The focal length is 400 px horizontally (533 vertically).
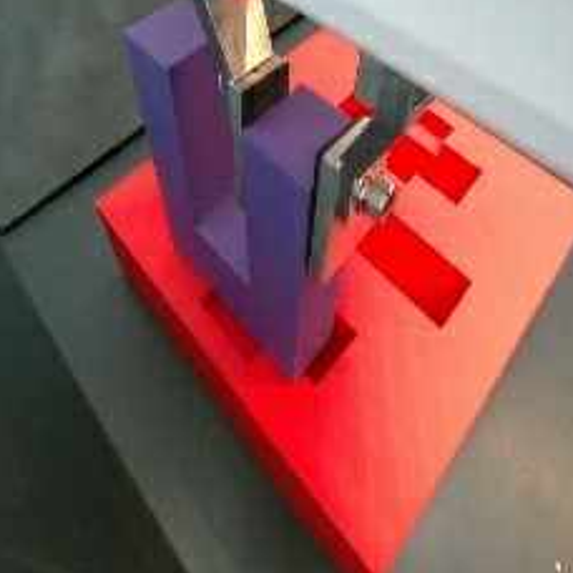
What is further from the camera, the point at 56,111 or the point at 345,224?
the point at 56,111

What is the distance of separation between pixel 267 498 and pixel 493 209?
19.5 centimetres

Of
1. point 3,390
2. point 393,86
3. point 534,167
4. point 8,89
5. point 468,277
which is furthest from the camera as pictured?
point 8,89

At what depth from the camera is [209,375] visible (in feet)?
0.740

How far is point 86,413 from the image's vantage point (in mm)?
234

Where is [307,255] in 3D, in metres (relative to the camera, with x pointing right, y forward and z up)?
(0.007, 0.140, 0.008)

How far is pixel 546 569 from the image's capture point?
0.701 feet

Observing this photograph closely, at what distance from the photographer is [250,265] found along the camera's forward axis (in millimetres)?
172

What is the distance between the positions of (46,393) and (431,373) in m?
0.207

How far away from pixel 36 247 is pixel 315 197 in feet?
0.895

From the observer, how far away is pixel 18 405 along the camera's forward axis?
0.587 ft

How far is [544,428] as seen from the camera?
0.249 meters

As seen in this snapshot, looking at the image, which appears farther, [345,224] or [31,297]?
[31,297]

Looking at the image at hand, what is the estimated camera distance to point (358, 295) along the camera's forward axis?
0.225m

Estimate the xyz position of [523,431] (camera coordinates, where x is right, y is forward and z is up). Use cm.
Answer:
(14.7, 24.8, -6.7)

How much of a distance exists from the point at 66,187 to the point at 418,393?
308 millimetres

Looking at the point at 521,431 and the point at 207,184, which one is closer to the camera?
the point at 207,184

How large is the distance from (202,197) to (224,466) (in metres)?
0.119

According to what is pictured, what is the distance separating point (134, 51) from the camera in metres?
0.162

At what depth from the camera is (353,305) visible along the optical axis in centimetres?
22.2

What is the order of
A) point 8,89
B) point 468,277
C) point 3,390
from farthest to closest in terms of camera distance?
point 8,89
point 468,277
point 3,390

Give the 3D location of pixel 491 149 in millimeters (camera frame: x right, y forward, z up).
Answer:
(143, 282, 72)
